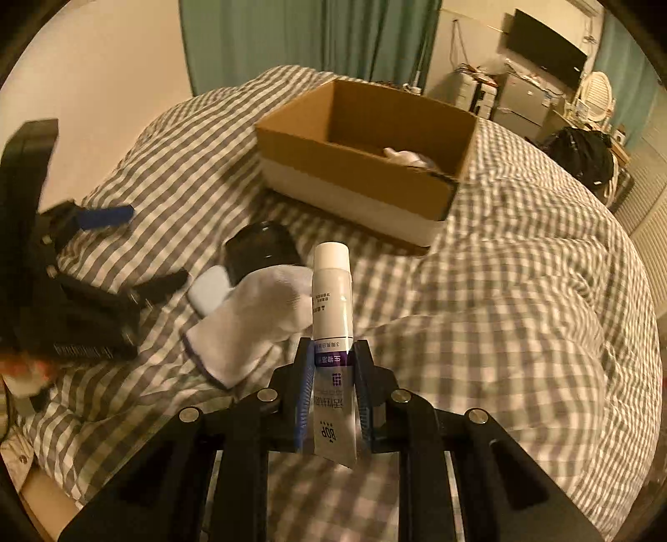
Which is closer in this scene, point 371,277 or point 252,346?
point 252,346

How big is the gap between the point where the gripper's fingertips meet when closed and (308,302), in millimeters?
59

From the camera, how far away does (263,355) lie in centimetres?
21.2

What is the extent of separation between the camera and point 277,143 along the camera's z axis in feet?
0.75

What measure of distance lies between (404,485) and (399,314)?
19.8cm

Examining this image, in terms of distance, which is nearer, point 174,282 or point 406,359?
point 174,282

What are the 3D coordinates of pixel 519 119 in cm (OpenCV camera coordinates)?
(134.2, -114.8, 120.5)

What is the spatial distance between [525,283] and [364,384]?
7.69 inches

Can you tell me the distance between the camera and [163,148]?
0.23m

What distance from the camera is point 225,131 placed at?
288 millimetres

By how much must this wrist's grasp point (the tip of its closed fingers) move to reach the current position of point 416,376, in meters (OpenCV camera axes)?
(0.050, 0.024, 0.015)

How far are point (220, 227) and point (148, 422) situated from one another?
212mm

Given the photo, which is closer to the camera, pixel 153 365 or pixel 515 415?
pixel 515 415

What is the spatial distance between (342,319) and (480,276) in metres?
0.17

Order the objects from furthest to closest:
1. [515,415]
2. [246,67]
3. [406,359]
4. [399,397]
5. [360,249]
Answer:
[246,67], [360,249], [406,359], [515,415], [399,397]

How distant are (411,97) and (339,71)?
2083 millimetres

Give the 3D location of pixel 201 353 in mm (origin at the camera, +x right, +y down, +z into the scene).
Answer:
(-110, 63, 187)

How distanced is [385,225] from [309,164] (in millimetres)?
97

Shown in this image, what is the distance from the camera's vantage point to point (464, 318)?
0.17 m

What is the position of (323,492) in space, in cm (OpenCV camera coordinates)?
(-0.5, 10.1, 9.0)

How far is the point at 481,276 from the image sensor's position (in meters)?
0.22

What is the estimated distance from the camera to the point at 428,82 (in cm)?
154.5

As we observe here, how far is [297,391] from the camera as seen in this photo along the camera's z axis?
77mm

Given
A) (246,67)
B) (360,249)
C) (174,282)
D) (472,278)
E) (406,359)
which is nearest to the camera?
(174,282)

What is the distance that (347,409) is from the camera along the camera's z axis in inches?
3.88

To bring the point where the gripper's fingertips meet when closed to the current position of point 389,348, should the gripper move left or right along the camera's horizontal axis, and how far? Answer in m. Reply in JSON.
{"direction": "right", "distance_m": 0.041}

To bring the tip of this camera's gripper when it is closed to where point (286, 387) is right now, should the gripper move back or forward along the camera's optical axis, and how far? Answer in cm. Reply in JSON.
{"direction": "back", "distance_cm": 4.9}
